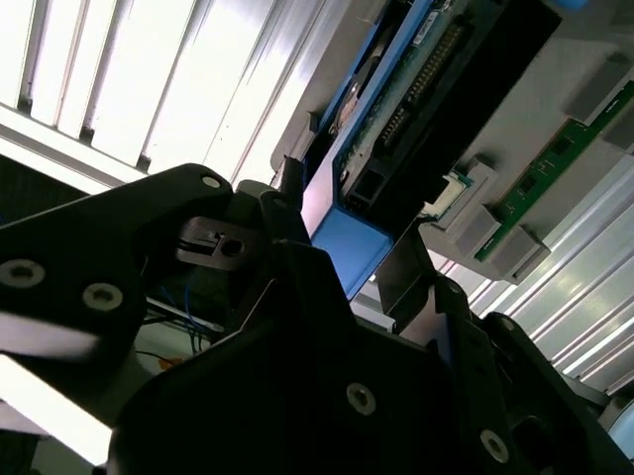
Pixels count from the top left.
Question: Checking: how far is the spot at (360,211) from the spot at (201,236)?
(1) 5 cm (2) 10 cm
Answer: 1

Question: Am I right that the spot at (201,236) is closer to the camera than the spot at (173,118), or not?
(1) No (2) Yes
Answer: 2

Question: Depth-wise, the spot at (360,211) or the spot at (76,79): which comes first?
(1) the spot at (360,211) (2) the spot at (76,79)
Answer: 1

